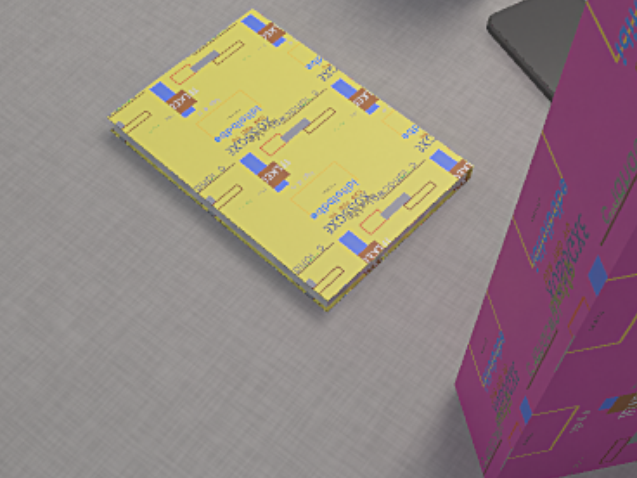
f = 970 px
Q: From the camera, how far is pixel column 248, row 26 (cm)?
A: The camera is 64.1 cm from pixel column 248, row 26.
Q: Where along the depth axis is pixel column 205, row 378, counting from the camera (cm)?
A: 52.2 cm or so.
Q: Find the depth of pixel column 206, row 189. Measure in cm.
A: The depth is 57.1 cm.
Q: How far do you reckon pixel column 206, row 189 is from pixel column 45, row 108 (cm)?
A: Straight line: 13.1 cm.
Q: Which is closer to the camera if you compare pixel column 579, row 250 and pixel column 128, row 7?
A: Looks like pixel column 579, row 250.
